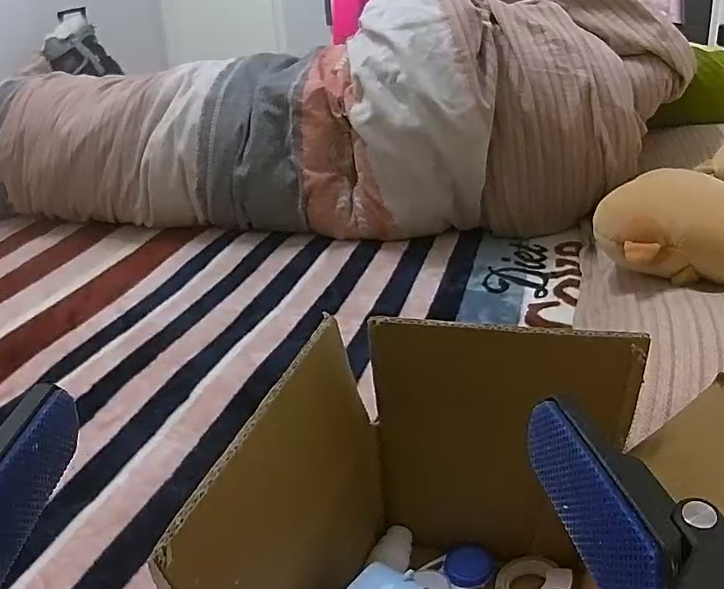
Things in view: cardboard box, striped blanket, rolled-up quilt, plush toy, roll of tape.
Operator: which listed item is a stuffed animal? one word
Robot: plush
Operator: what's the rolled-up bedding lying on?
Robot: on the striped blanket
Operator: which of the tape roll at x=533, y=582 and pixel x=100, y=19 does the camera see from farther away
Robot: pixel x=100, y=19
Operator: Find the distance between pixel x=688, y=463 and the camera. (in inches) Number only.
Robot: 7.4
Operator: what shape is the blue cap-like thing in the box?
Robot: It's round, like a short disc.
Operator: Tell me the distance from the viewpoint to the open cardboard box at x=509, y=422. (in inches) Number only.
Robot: 9.9
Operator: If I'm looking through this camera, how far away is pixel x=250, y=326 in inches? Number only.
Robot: 22.5
